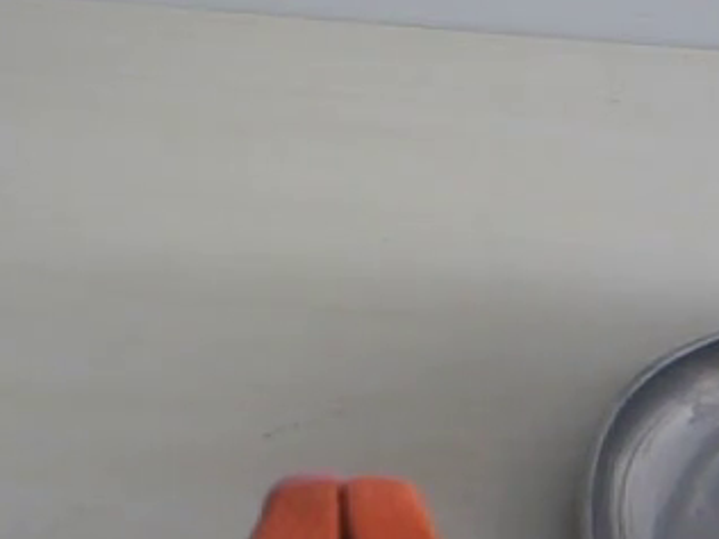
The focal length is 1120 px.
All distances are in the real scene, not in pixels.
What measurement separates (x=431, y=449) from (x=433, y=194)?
0.163 m

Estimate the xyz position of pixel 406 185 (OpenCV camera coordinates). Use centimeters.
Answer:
(2.1, -3.8, 50.8)

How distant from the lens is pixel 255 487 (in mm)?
351

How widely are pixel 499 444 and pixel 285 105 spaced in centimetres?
24.7

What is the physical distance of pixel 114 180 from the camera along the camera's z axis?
491mm

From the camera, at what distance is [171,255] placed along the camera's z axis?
17.66 inches

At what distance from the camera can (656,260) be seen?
0.475 meters

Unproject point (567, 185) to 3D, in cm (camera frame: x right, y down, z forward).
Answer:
(9.6, -3.9, 52.0)

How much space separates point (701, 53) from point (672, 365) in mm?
318

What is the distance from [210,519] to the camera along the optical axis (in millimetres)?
340

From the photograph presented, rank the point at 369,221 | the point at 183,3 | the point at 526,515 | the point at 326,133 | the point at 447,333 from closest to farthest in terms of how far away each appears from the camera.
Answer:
the point at 526,515
the point at 447,333
the point at 369,221
the point at 326,133
the point at 183,3

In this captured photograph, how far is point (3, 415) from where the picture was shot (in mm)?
369

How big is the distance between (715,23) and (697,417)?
34.6 centimetres

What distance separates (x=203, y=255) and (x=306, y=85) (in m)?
0.163

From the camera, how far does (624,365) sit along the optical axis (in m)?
0.417

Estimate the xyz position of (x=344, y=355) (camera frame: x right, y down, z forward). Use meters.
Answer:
(-0.005, 0.031, 0.407)

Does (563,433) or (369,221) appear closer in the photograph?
(563,433)

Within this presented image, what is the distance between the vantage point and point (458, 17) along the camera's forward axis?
0.655 m

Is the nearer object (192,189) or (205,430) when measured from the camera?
(205,430)

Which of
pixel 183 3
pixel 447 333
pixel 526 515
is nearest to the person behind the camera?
pixel 526 515

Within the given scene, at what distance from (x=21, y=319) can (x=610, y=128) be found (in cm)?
31.2

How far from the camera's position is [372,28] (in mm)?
648

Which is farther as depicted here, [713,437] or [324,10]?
[324,10]
